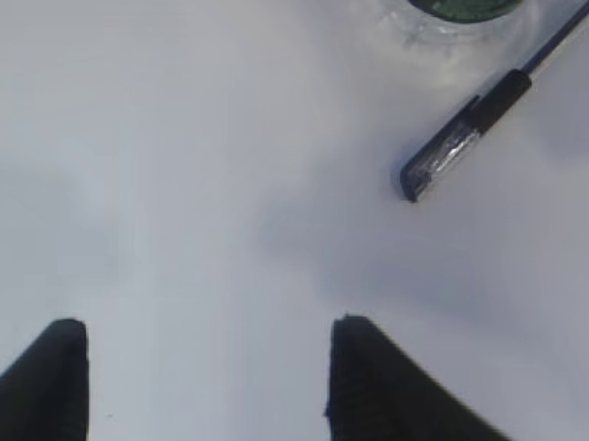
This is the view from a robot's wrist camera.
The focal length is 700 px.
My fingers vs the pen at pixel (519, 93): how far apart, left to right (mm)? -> Right: 126 mm.
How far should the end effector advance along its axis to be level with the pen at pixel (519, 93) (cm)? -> 17.7 cm.
